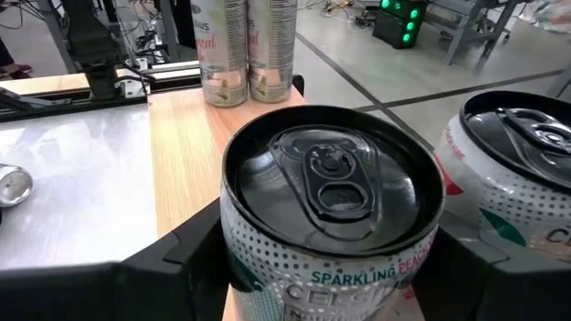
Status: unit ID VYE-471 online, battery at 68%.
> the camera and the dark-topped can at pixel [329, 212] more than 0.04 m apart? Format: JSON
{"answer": true}
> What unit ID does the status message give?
VYE-471
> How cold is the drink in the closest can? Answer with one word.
Unknown
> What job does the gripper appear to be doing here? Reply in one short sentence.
It seems to be picking up or moving a drink can.
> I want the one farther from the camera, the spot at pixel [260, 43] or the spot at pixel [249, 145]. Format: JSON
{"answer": "spot at pixel [260, 43]"}
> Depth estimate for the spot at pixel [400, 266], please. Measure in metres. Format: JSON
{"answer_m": 0.065}
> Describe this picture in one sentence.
A black gripper is around a white can with a black top, with more cans nearby, a wooden surface, and a tiled floor with equipment in the background.
